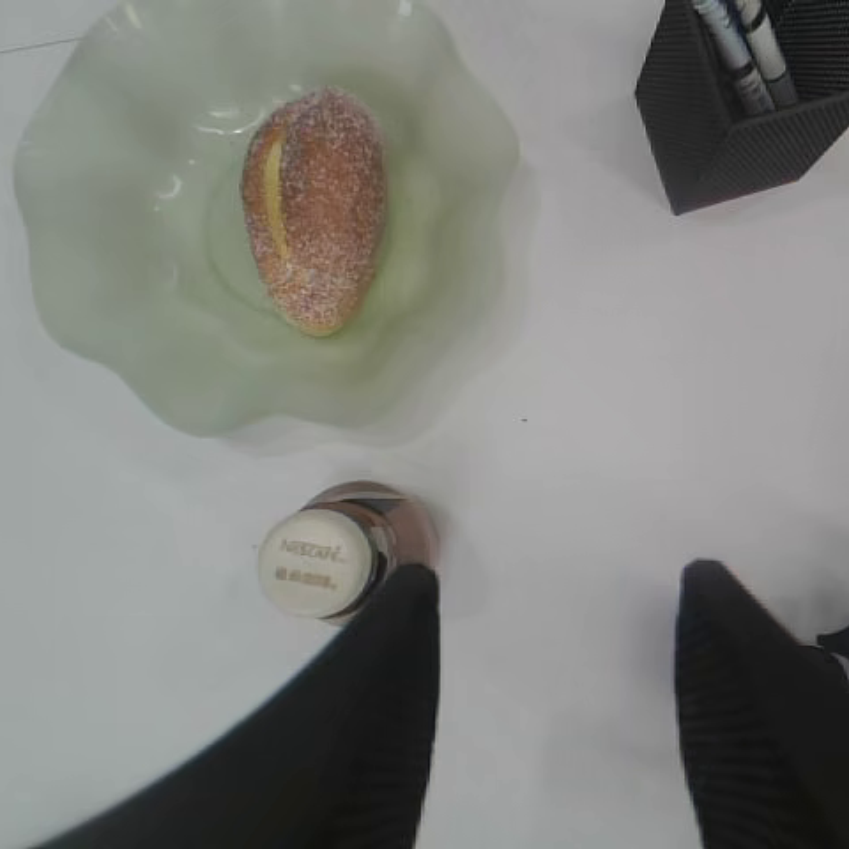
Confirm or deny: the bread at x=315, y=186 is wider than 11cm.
no
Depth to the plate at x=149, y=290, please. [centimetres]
Roughly 41.3cm from the viewpoint.
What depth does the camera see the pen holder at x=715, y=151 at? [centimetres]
Maybe 37.3cm.
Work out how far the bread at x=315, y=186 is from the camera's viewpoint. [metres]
I'd say 0.378m.
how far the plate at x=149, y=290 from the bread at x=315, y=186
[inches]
I'd say 4.0in.
